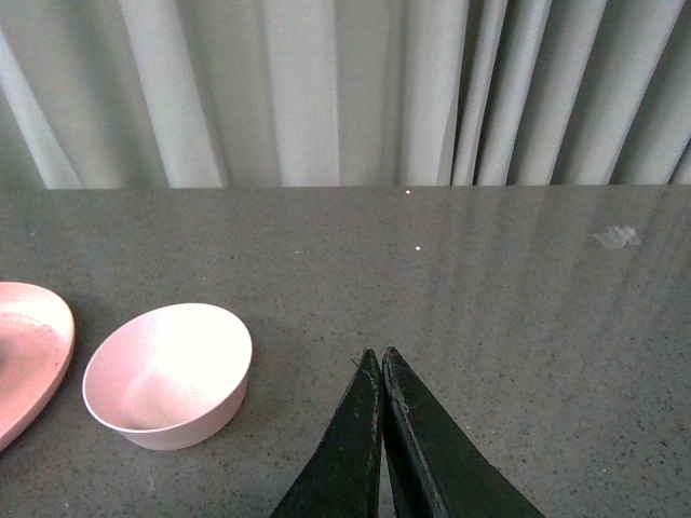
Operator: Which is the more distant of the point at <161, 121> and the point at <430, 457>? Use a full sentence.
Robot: Between the point at <161, 121> and the point at <430, 457>, the greater distance from the camera belongs to the point at <161, 121>.
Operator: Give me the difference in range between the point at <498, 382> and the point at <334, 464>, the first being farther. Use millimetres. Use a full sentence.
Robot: The point at <498, 382> is more remote from the camera than the point at <334, 464> by 286mm.
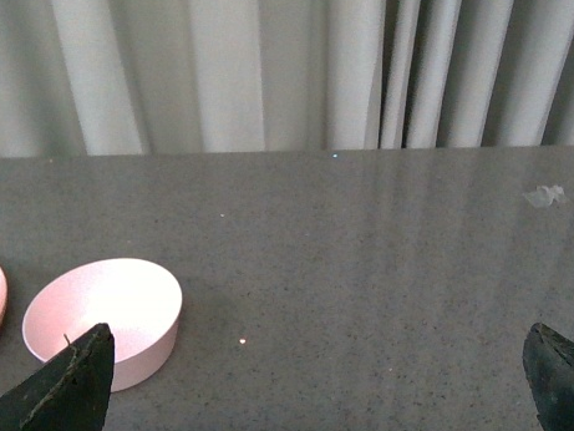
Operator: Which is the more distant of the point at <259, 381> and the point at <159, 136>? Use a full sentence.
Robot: Between the point at <259, 381> and the point at <159, 136>, the greater distance from the camera belongs to the point at <159, 136>.
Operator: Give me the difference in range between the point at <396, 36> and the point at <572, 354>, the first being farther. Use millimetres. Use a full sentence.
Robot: The point at <396, 36> is more remote from the camera than the point at <572, 354> by 540mm.
